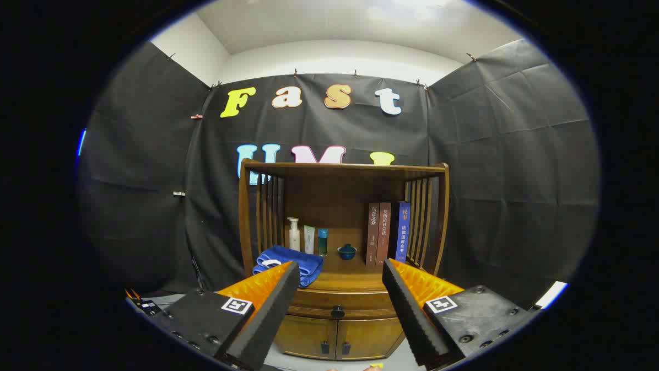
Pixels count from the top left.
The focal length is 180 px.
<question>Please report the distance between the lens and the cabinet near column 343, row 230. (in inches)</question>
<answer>29.9 inches.</answer>
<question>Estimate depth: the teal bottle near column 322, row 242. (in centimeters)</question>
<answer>66.4 centimeters.</answer>
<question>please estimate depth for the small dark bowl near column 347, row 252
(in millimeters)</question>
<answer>643 millimeters.</answer>
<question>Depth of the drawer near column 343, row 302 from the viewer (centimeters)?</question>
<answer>39.3 centimeters.</answer>
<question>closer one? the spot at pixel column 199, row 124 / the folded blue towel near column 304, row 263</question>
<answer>The folded blue towel near column 304, row 263.</answer>
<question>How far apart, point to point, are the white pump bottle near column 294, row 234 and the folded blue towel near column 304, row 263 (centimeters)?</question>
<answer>19.0 centimeters.</answer>
